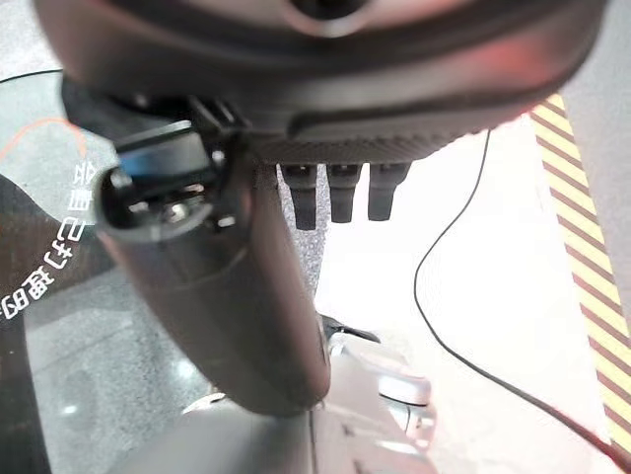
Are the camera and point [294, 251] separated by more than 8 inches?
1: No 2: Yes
1: No
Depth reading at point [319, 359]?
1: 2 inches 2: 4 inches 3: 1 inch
2: 4 inches
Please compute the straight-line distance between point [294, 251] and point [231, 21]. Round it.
2 inches.
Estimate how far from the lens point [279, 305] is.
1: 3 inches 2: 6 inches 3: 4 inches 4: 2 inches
1: 3 inches
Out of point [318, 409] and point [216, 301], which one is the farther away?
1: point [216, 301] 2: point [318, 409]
2: point [318, 409]
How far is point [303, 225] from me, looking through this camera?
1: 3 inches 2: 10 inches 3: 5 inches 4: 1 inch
3: 5 inches
